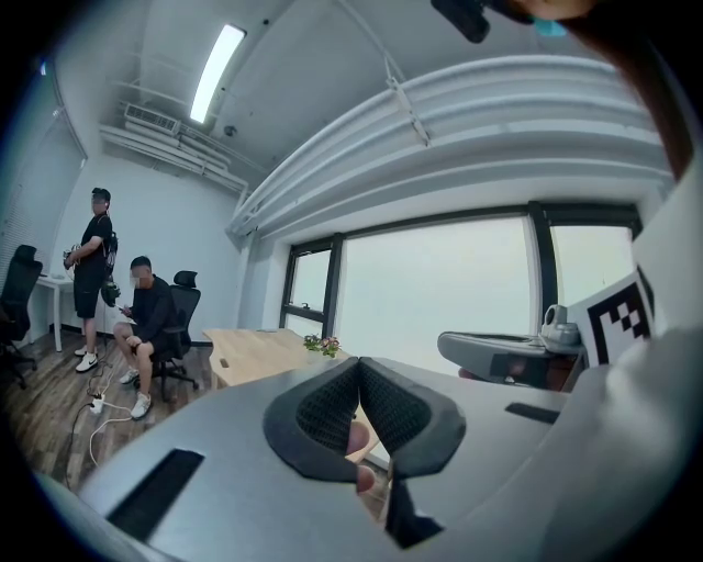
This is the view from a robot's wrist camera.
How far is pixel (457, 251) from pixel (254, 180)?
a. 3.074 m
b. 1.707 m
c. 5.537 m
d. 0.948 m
a. 3.074 m
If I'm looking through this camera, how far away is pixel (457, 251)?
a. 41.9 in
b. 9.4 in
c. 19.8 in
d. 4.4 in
a. 41.9 in
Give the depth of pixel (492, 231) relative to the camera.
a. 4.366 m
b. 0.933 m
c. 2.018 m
b. 0.933 m
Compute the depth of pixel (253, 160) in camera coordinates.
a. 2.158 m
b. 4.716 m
a. 2.158 m
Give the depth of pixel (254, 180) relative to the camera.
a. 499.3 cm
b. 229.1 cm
b. 229.1 cm
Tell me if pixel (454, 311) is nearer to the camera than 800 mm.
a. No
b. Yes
a. No
